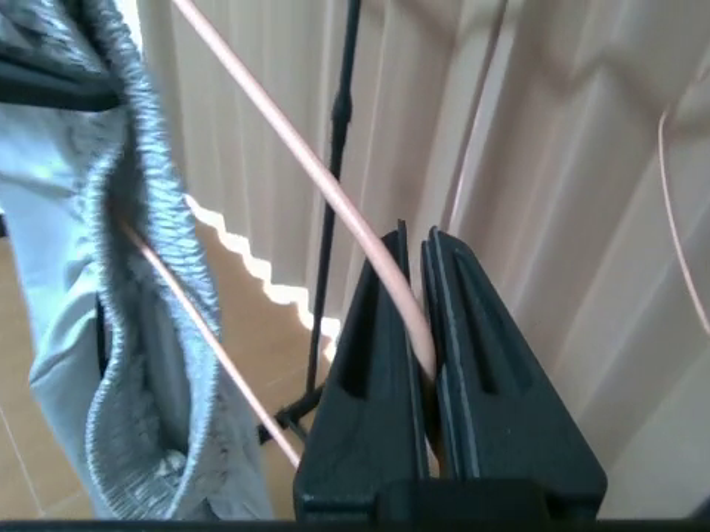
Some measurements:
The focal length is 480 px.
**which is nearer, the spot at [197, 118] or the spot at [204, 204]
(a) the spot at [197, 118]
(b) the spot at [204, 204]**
(a) the spot at [197, 118]

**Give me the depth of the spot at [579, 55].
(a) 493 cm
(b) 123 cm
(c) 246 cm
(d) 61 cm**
(d) 61 cm

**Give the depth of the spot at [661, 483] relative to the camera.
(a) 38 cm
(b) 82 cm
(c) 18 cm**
(b) 82 cm

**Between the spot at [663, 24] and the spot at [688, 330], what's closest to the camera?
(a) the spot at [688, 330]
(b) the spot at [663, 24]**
(b) the spot at [663, 24]

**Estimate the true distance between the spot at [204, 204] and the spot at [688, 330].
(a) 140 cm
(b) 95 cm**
(a) 140 cm

